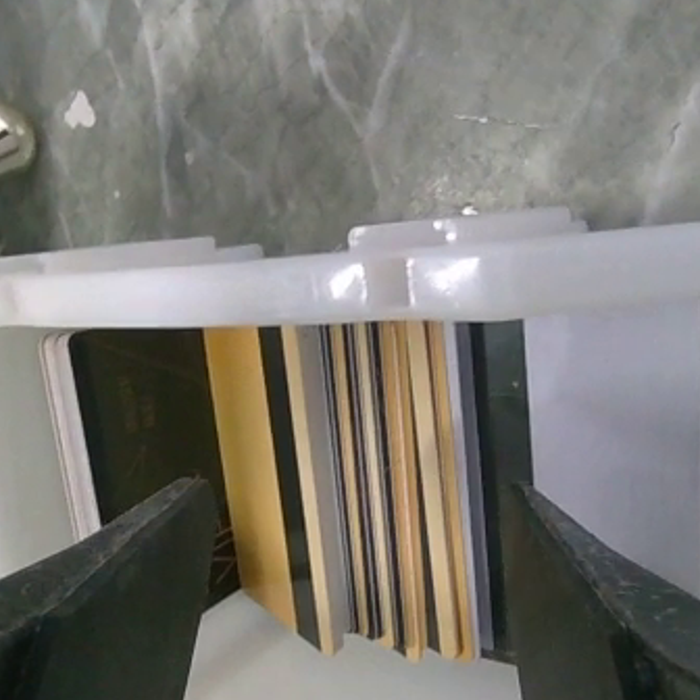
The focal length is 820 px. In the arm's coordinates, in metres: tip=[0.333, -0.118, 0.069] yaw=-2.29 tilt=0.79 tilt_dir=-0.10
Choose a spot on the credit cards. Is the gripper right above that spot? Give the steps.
Credit cards: pixel (351, 482)
Spot straight below the gripper: (477, 458)
Offset right in the image ≈ -0.032 m
Offset up in the image ≈ -0.011 m
Image right, in the arm's axes = (cos(yaw), sin(yaw)) = (cos(-2.29), sin(-2.29)) = (-0.659, -0.752)
Image up, in the arm's axes = (-sin(yaw), cos(yaw)) = (0.752, -0.659)
Move = offset right × image right + offset up × image up = -0.032 × (-0.659, -0.752) + (-0.011) × (0.752, -0.659) = (0.013, 0.031) m
Goal = tip + move = (0.333, -0.118) + (0.013, 0.031) = (0.346, -0.087) m
Length of the move = √(0.013² + 0.031²) = 0.034 m
Lined up (within 0.02 m)? 0.034 ≥ 0.02, so no
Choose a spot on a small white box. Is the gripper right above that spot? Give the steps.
Small white box: pixel (392, 280)
Spot straight below the gripper: (477, 458)
Offset right in the image ≈ 0.013 m (measured parallel to the ground, though from here the point appears left of the landing spot)
Offset up in the image ≈ 0.045 m
Image right, in the arm's axes = (cos(yaw), sin(yaw)) = (cos(-2.29), sin(-2.29)) = (-0.659, -0.752)
Image up, in the arm's axes = (-sin(yaw), cos(yaw)) = (0.752, -0.659)
Move = offset right × image right + offset up × image up = 0.013 × (-0.659, -0.752) + 0.045 × (0.752, -0.659) = (0.025, -0.039) m
Goal = tip + move = (0.333, -0.118) + (0.025, -0.039) = (0.358, -0.157) m
Length of the move = √(0.025² + (-0.039)²) = 0.046 m
Lined up (within 0.02 m)? 0.046 ≥ 0.02, so no
